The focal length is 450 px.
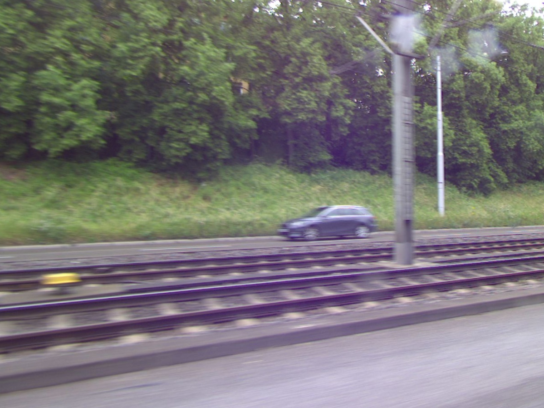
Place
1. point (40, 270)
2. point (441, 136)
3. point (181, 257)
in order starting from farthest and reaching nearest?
point (441, 136), point (181, 257), point (40, 270)

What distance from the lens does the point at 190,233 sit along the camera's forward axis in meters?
19.5

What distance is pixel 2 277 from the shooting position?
364 inches

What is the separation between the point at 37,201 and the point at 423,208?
65.9 feet

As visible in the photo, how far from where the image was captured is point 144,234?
18.8m

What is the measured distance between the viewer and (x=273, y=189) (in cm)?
2477

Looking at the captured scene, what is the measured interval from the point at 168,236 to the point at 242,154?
17.3 meters

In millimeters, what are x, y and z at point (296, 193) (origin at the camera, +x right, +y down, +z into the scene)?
(1391, -577, 24573)

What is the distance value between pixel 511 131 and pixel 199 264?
32.4m

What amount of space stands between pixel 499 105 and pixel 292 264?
32.8m

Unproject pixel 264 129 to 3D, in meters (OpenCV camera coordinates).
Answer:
(-0.62, -6.69, 42.25)

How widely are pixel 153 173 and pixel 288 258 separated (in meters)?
13.7

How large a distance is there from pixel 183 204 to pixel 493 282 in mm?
15902

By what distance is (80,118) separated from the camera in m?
19.3

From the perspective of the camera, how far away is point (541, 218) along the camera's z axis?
30947mm

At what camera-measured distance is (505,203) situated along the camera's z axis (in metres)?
31.1

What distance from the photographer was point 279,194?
2446 centimetres

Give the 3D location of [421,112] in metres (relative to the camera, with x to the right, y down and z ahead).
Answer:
(10.18, -5.96, 29.16)

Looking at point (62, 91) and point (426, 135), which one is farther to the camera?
point (426, 135)

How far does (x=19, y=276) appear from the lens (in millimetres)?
9398

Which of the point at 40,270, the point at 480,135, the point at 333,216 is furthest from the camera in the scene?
the point at 480,135

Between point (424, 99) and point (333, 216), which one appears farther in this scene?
point (424, 99)

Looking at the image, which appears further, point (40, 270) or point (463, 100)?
point (463, 100)
